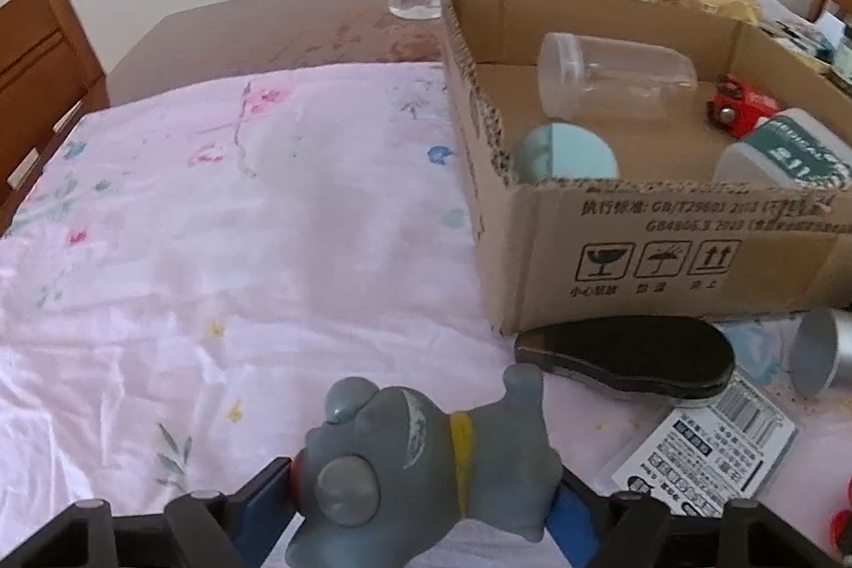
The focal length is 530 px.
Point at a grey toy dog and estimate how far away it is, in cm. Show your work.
Position in the image: (383, 479)
Opposite edges: (293, 486), (561, 467)
Span in the image = √((561 - 293)² + (486 - 467)²) = 269 px
Real span ≈ 6.7 cm
Distance from the camera = focal length · real span / span in the image = 530 · 6.7 / 269 = 13.2 cm
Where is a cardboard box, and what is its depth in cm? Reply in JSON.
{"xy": [657, 241], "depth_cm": 17.2}
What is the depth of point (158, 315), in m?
0.22
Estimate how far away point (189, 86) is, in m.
0.36
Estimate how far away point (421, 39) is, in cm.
41.4
